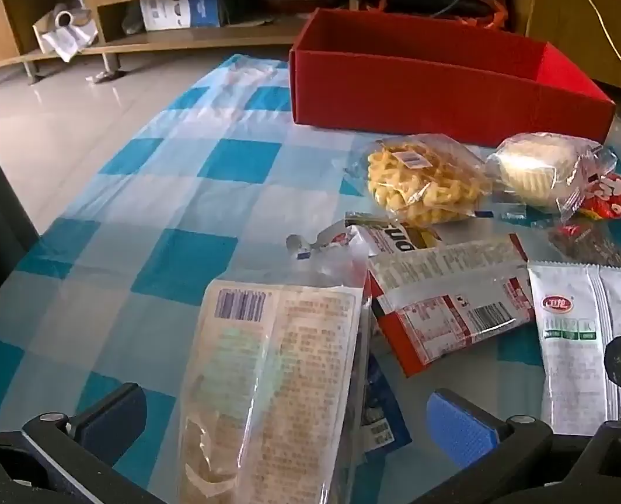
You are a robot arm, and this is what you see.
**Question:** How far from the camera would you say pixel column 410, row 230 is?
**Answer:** It's 25.5 cm away.

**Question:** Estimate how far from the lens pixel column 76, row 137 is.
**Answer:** Estimated at 92.5 cm.

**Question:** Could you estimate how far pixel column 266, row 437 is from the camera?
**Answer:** I'd estimate 15.4 cm.

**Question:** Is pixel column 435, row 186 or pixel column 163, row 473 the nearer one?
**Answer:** Pixel column 163, row 473, by the look of it.

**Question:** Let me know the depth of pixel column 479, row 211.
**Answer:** Roughly 26.0 cm from the viewpoint.

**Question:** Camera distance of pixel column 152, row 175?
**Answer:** Pixel column 152, row 175 sits about 33.3 cm away.

